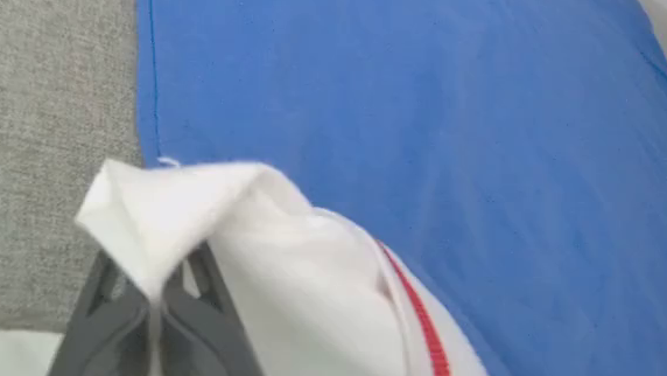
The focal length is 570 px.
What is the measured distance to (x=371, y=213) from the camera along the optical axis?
0.18 meters

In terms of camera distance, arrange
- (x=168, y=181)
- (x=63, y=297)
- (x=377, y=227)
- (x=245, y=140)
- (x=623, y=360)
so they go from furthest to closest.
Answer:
(x=623, y=360)
(x=377, y=227)
(x=245, y=140)
(x=63, y=297)
(x=168, y=181)

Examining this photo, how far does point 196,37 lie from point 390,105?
2.93 inches

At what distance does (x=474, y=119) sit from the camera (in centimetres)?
23.7

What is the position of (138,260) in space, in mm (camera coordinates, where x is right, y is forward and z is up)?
(-28, 80, -11)

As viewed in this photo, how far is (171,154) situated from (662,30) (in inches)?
17.06

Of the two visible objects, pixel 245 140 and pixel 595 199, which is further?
pixel 595 199

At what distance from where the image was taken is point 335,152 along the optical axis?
0.18 meters

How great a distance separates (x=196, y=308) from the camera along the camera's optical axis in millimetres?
76

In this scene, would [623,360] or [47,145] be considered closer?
[47,145]

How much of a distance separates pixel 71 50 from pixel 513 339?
16.1cm

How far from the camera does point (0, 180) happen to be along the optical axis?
0.12m

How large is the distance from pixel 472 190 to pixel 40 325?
15.3 cm

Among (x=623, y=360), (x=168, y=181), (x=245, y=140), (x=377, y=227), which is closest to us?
(x=168, y=181)

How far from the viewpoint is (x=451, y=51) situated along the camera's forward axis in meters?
0.25

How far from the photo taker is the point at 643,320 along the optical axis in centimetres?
26.4

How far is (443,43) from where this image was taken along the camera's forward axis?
246mm

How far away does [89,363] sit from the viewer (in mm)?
66

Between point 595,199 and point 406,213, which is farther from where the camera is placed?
point 595,199

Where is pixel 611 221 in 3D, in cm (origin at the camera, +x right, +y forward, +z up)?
(11.1, 27.6, -1.3)

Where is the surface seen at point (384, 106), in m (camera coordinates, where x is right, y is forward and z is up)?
(0.016, 0.206, 0.027)
